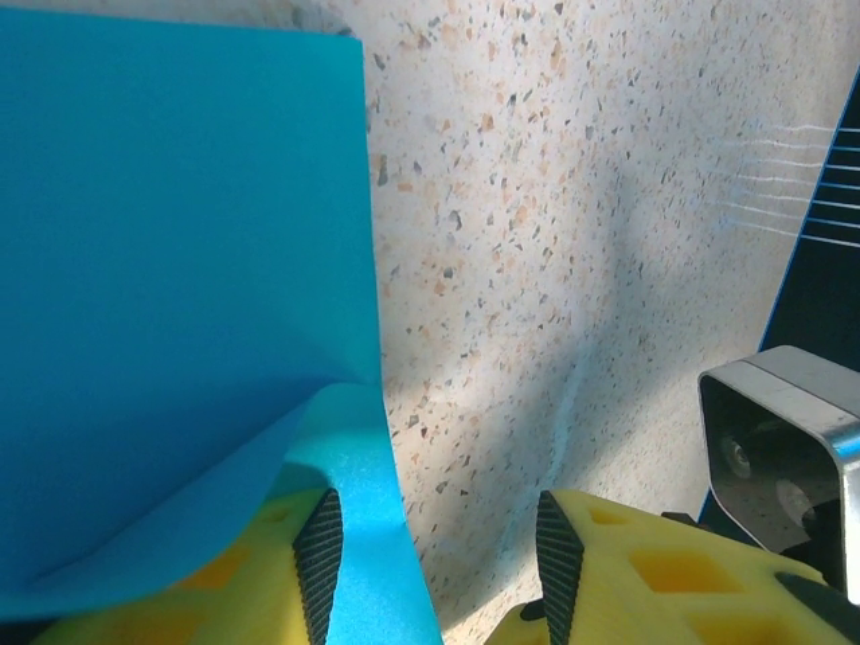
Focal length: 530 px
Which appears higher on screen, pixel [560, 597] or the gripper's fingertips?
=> the gripper's fingertips
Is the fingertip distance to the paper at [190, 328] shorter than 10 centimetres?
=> yes
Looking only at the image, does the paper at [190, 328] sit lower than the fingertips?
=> no
